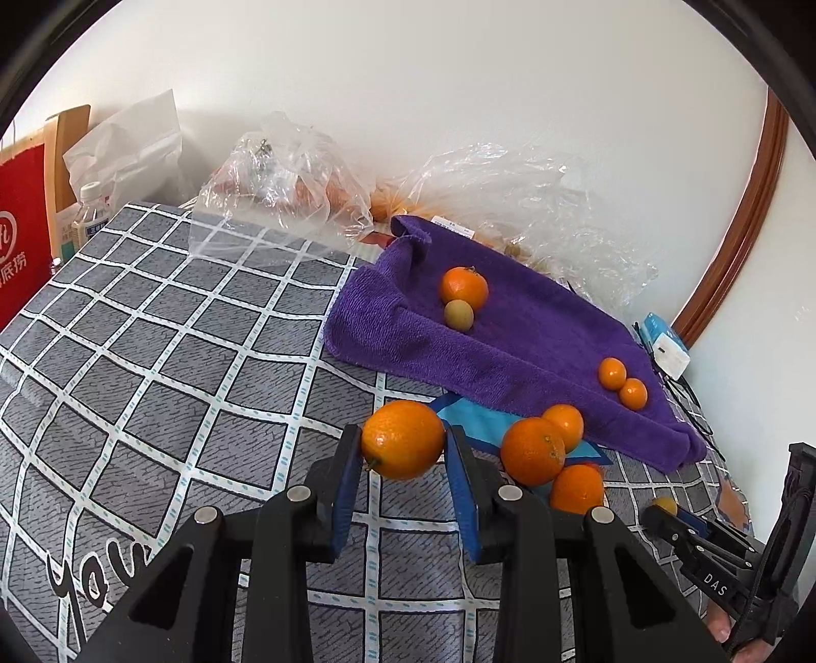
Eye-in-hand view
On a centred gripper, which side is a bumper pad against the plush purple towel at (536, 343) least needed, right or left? left
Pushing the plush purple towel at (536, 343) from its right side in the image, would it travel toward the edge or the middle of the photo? the middle
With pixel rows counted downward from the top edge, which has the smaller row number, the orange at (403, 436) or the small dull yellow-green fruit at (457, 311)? the small dull yellow-green fruit
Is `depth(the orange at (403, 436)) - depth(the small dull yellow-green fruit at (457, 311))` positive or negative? negative
